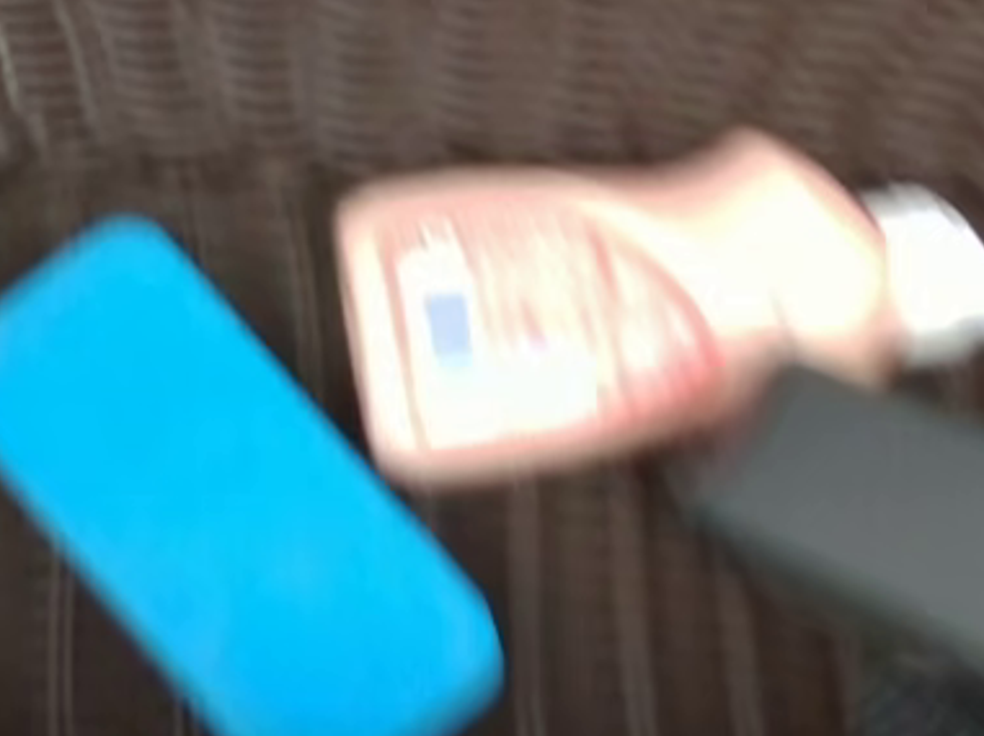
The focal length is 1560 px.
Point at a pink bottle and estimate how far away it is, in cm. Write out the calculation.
Location: (603, 313)
Opposite edges: (656, 168), (696, 426)
Span in pixels = √((696 − 656)² + (426 − 168)²) = 261 px
Real span ≈ 4.9 cm
Depth = focal length × real span / span in pixels = 1560 × 4.9 / 261 = 29.3 cm
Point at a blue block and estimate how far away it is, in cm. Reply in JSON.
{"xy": [218, 520], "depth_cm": 27.1}
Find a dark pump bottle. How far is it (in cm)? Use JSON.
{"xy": [912, 510], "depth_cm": 23.0}
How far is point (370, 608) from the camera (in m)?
0.273
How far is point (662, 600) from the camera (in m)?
0.295
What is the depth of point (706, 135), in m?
0.295
